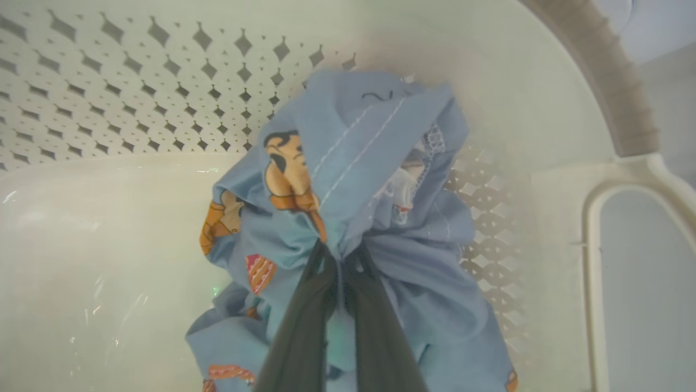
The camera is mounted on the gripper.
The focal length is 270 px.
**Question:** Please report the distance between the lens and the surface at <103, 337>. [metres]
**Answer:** 0.139 m.

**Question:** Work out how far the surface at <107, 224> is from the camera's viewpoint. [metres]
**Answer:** 0.145 m.

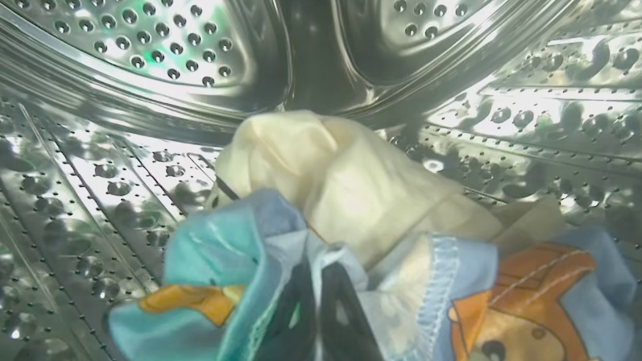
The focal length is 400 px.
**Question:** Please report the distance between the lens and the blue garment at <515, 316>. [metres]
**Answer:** 0.100 m.

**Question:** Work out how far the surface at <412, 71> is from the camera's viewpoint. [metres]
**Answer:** 0.330 m.

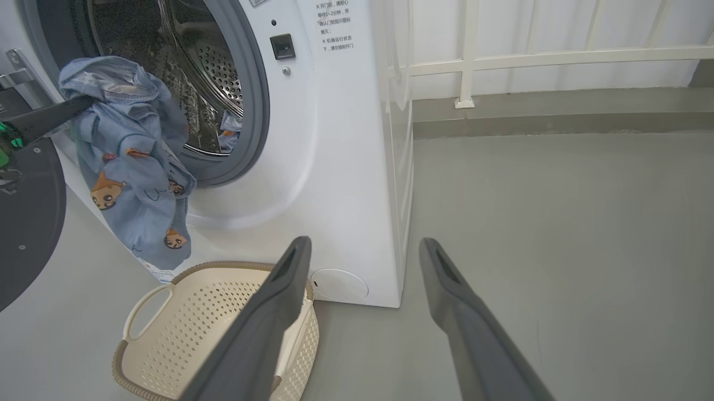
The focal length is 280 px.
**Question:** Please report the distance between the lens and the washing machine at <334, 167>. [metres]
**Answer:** 0.328 m.

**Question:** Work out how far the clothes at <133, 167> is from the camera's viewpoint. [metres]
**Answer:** 0.284 m.

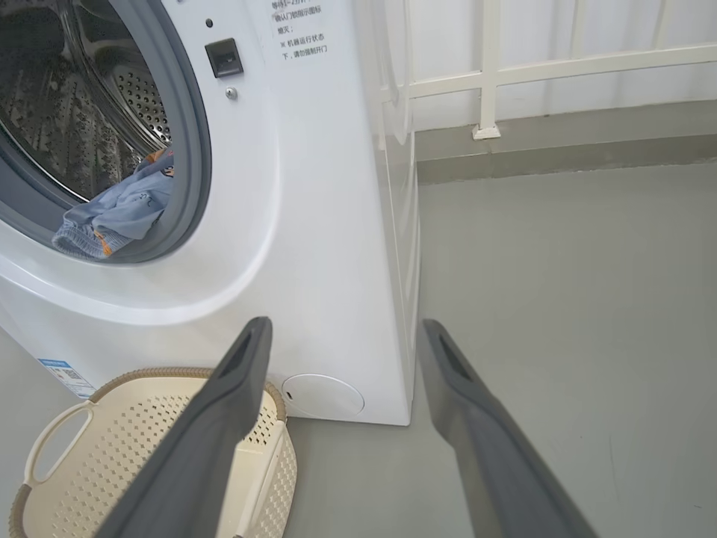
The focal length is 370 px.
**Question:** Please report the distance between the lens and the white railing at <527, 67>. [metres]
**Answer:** 0.873 m.

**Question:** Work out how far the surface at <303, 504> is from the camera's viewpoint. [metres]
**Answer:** 0.444 m.

